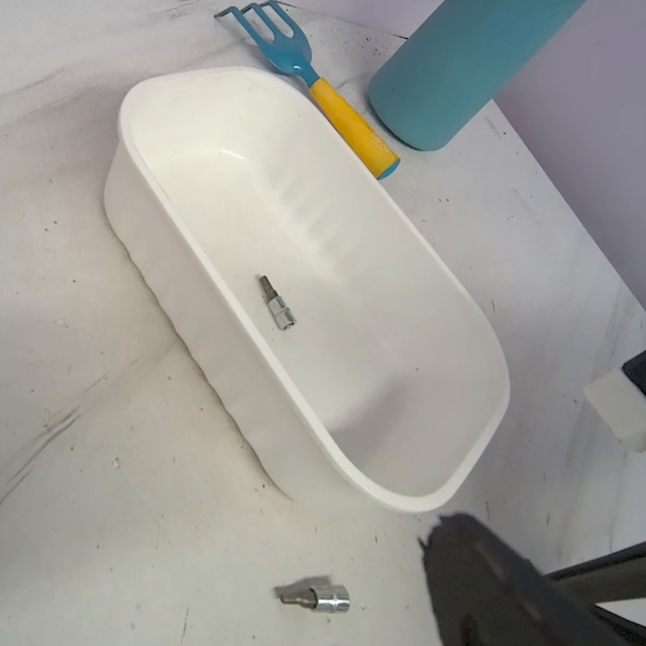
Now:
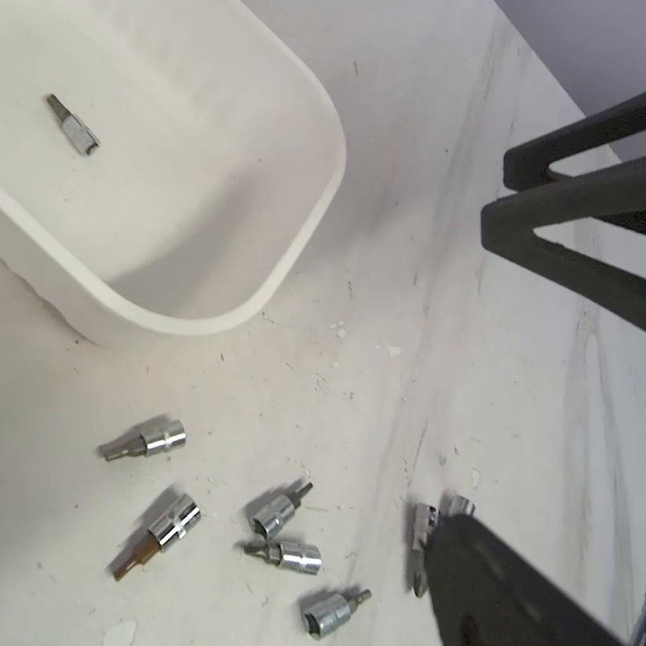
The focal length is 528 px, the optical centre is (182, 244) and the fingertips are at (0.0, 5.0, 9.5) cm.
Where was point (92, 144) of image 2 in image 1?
[290, 323]
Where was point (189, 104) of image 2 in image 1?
[362, 308]
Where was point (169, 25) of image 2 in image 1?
[357, 243]
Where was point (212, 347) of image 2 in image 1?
[369, 528]
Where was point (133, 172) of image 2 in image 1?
[318, 353]
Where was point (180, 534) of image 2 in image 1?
out of view
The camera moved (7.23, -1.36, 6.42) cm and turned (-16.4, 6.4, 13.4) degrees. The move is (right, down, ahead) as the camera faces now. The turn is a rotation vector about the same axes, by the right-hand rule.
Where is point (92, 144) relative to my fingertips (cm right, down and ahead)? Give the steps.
Same point in image 1: (290, 323)
Lens distortion: small
With the camera's turn undone = (290, 323) rotated by (16.4, -6.4, -13.4) degrees = (228, 152)
Parallax in x = 228 - 92 = 136 px
Pixels from centre = 228 - 182 = 46 px
Depth = (focal length × move right - pixels from centre × move ahead) / parallax = (528 × 7.23 - 46 × 6.42) / 136 = (3817.44 - 295.32) / 136 = 3522.12 / 136 = 25.9 cm
Right of the camera ≈ -4.4 cm
Down from the camera ≈ -4.6 cm
Offset = (right, down, depth) - fingertips = (-4.4, -4.6, 25.9) - (0.0, 5.0, 9.5) = (-4.4, -9.6, 16.4) cm
Would the fingertips close on that exact spot? no
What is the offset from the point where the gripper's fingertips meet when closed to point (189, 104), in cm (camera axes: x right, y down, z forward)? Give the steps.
Same point in image 1: (362, 308)
Lens distortion: small
With the camera's turn undone = (362, 308) rotated by (16.4, -6.4, -13.4) degrees = (293, 121)
Parallax in x = 293 - 189 = 104 px
Pixels from centre = 293 - 182 = 111 px
Depth = (focal length × move right - pixels from centre × move ahead) / parallax = (528 × 7.23 - 111 × 6.42) / 104 = (3817.44 - 712.62) / 104 = 3104.82 / 104 = 29.9 cm
Right of the camera ≈ 0.4 cm
Down from the camera ≈ -7.5 cm
Offset = (right, down, depth) - fingertips = (0.4, -7.5, 29.9) - (0.0, 5.0, 9.5) = (0.4, -12.5, 20.4) cm
Would the fingertips close on that exact spot? no
